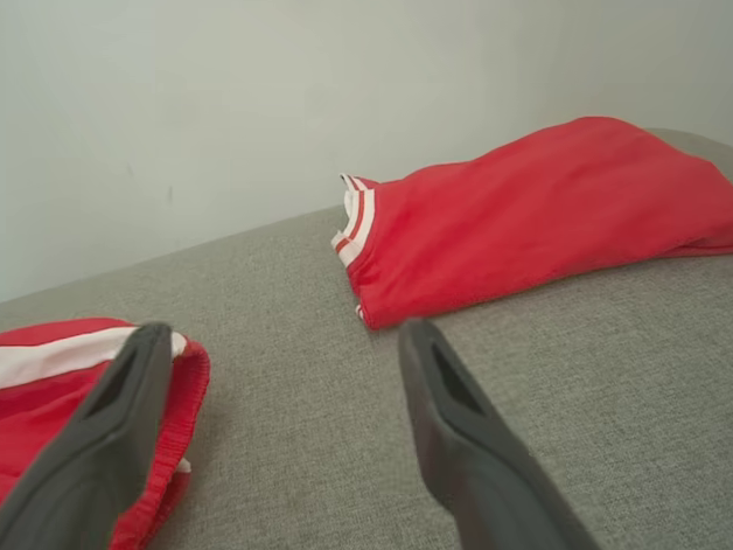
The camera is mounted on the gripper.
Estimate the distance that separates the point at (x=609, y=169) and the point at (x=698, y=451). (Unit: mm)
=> 146mm
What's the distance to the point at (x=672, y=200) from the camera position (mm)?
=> 268mm
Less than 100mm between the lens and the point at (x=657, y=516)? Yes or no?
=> no
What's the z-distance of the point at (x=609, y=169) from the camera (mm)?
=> 290mm
